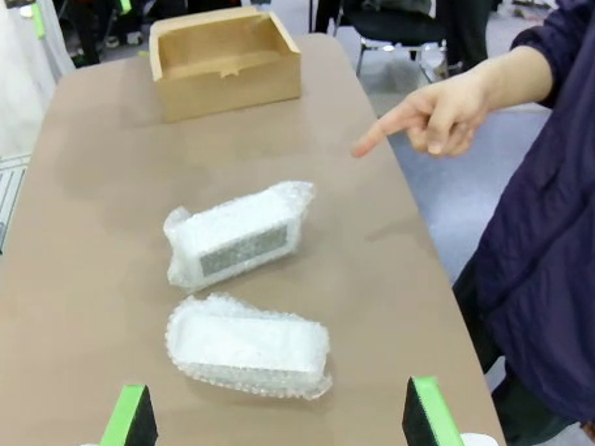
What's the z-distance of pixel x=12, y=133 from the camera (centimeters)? 190.2 centimetres.
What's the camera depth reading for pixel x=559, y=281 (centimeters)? 50.5 centimetres.
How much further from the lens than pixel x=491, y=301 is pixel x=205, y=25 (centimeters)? 20.1 centimetres.
